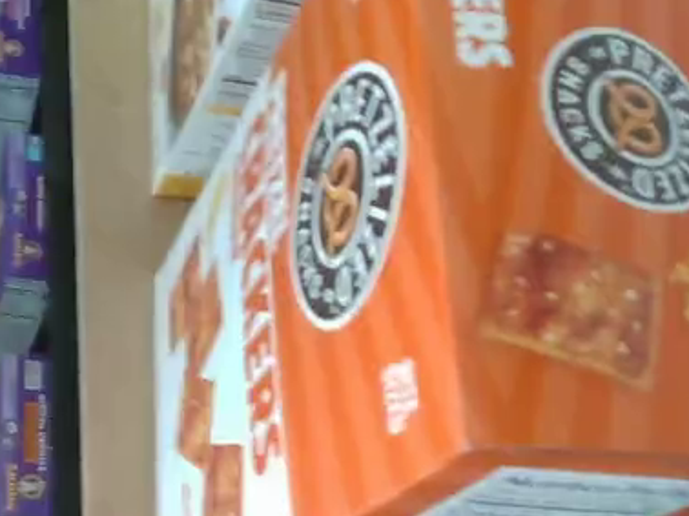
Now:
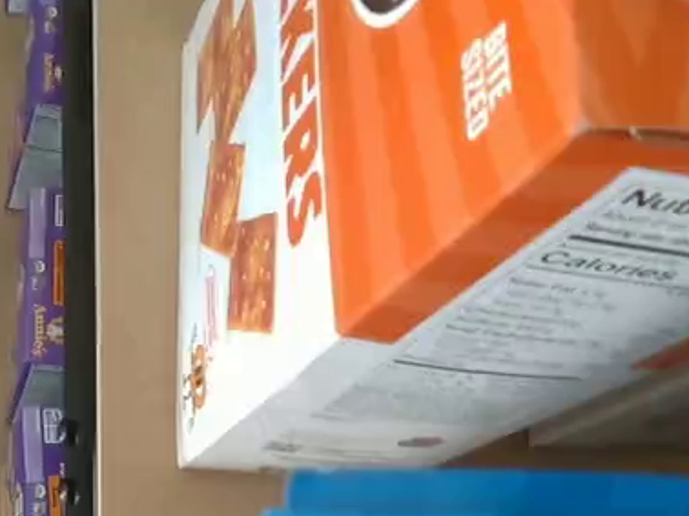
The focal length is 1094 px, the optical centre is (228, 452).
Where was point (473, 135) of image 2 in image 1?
[393, 432]
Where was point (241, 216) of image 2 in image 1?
[212, 440]
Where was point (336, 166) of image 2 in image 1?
[292, 426]
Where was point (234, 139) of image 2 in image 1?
[205, 375]
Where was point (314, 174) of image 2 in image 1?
[274, 424]
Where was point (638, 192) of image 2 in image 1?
[514, 477]
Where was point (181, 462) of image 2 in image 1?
out of view
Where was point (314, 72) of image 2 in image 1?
[271, 345]
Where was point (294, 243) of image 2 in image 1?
[258, 473]
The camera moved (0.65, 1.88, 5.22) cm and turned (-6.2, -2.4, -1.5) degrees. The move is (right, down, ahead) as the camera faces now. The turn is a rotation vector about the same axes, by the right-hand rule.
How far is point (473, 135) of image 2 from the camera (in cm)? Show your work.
Same point in image 1: (393, 432)
Lens distortion: small
With the camera's turn undone = (393, 432) rotated by (6.2, 2.4, 1.5) degrees = (444, 317)
Disparity in y = 317 − 135 = 182 px
Pixels from centre = 317 − 452 = -135 px
Depth = (focal length × move down − pixels from centre × move ahead) ÷ disparity = (1094 × 1.88 − (-135) × 5.22) ÷ 182 = (2056.72 − (-704.7)) ÷ 182 = 2761.42 ÷ 182 = 15.2 cm
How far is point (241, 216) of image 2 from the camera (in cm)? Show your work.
Same point in image 1: (212, 440)
Lens distortion: small
With the camera's turn undone = (212, 440) rotated by (6.2, 2.4, 1.5) degrees = (260, 321)
Disparity in y = 321 − 216 = 105 px
Pixels from centre = 321 − 452 = -131 px
Depth = (focal length × move down − pixels from centre × move ahead) ÷ disparity = (1094 × 1.88 − (-131) × 5.22) ÷ 105 = (2056.72 − (-683.82)) ÷ 105 = 2740.54 ÷ 105 = 26.1 cm
